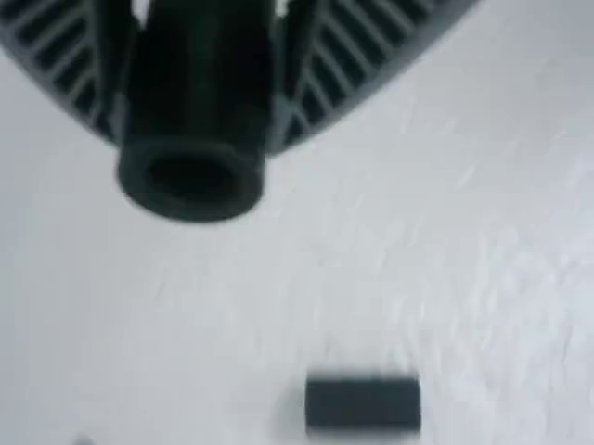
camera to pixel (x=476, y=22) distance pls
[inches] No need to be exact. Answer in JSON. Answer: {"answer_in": 11}
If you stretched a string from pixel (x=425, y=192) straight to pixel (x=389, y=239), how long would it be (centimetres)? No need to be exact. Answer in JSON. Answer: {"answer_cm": 4}
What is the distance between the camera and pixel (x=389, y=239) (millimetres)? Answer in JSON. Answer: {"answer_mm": 284}
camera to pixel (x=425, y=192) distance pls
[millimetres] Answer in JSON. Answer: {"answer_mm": 284}
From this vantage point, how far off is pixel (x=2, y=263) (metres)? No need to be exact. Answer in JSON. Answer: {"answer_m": 0.26}
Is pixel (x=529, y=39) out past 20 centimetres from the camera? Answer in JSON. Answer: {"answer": true}
